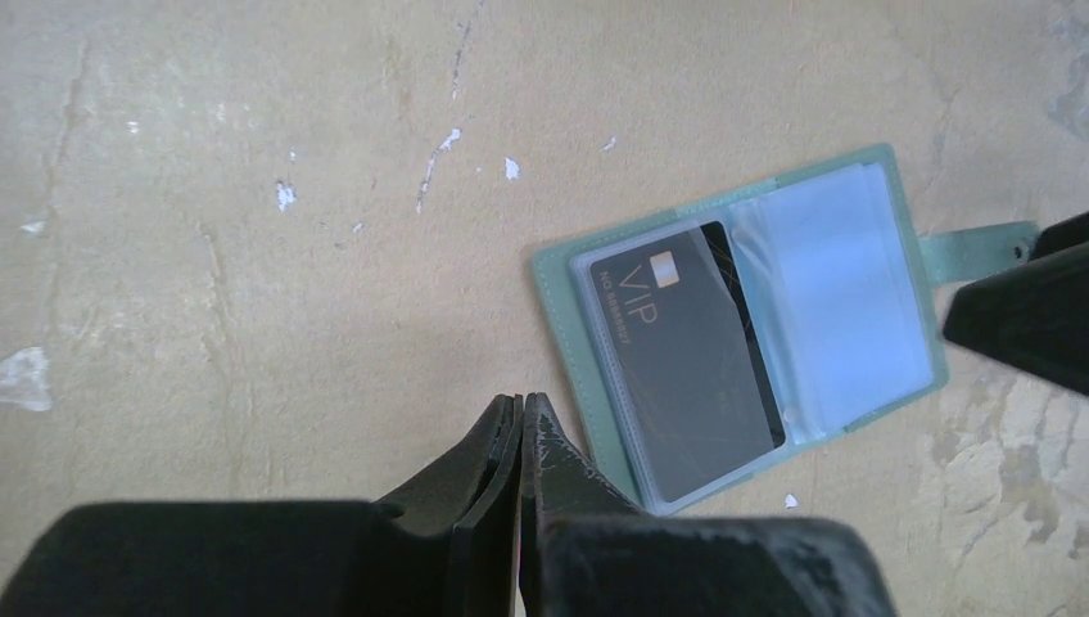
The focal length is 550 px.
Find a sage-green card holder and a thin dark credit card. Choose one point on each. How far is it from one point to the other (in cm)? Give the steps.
Sage-green card holder: at (742, 320), depth ~ 20.1 cm
Thin dark credit card: at (701, 414), depth ~ 19.5 cm
Gap in the image plane ~ 3.7 cm
Depth gap = 20.1 - 19.5 = 0.6 cm
Straight-line distance = sqrt(gap in the image plane**2 + depth gap**2) = sqrt(3.7**2 + 0.6**2) = 3.7 cm
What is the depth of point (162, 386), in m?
0.157
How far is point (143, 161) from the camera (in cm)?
15.6
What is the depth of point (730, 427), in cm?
19.8
